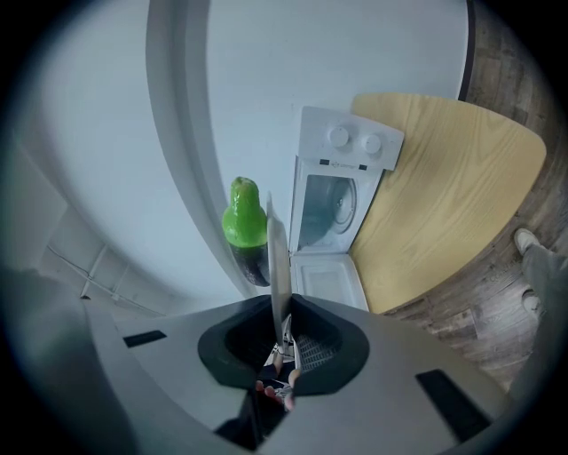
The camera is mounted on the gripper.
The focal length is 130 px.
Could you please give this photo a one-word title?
Gripper
How far is the spot at pixel 180,130 from me, looking through this camera, in m? Use a full sentence.
Measured from the camera, the spot at pixel 180,130 is 0.445 m away.
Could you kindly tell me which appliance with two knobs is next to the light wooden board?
A small white toy-like oven
Identify the one closer to the camera: the spot at pixel 316,200 or the spot at pixel 196,291. Use a full sentence.
Between the spot at pixel 316,200 and the spot at pixel 196,291, the one more in the foreground is the spot at pixel 316,200.
So how much further back is the spot at pixel 172,275 than the spot at pixel 374,272, then, in m? Use a full sentence.
Relative to the spot at pixel 374,272, the spot at pixel 172,275 is further back by 0.857 m.
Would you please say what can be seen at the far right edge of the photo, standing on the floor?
A person's legs and feet
What depth does the camera see the point @ 252,262 at, in m? Tell me briefly.
The camera is separated from the point @ 252,262 by 0.100 m.
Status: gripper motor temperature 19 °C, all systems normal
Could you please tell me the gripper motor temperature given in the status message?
19 °C
